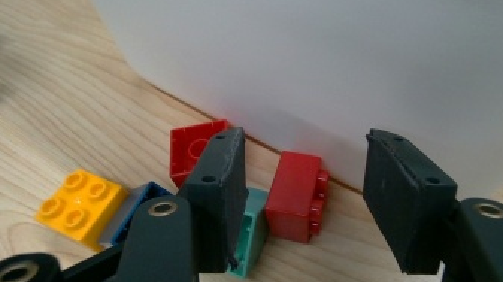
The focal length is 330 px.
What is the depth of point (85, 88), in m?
0.24
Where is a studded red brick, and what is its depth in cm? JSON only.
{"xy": [297, 194], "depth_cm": 14.0}
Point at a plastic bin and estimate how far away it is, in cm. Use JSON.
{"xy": [352, 48], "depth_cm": 9.7}
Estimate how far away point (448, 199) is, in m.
0.07
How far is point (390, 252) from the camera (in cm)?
15.2
